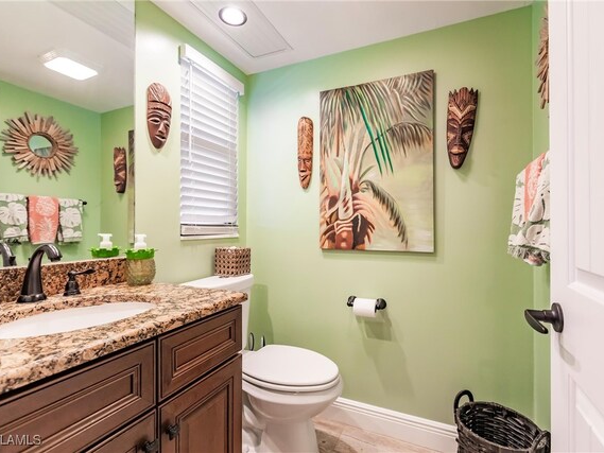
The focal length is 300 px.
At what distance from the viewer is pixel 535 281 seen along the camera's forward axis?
4.68 feet

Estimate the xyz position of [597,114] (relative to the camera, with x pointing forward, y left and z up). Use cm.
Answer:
(52, -52, 20)

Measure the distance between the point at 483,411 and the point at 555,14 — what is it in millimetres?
1591

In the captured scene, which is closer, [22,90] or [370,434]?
[22,90]

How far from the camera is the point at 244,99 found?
215cm

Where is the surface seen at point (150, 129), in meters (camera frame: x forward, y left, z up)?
(1.48, 0.74, 0.47)

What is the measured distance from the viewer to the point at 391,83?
1724 mm

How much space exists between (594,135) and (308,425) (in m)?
1.57

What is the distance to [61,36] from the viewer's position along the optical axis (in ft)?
3.87

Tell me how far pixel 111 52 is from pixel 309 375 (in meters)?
1.71

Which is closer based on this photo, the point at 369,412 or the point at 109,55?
the point at 109,55

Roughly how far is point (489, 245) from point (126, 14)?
2076 millimetres

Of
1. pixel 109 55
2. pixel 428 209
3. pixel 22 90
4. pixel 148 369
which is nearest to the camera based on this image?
pixel 148 369

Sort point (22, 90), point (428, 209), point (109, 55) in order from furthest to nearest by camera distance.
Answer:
point (428, 209) > point (109, 55) > point (22, 90)

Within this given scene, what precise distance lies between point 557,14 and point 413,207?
3.44 ft

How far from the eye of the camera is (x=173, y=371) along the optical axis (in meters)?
0.85

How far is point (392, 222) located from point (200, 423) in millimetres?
1308

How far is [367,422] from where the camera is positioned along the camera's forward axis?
1.76 metres

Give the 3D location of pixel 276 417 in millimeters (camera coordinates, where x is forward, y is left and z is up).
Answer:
(1378, 116, -877)

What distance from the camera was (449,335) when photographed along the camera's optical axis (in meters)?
1.61

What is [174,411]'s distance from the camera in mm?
843

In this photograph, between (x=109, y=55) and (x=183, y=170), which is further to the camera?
(x=183, y=170)

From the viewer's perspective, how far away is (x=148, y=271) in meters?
1.33
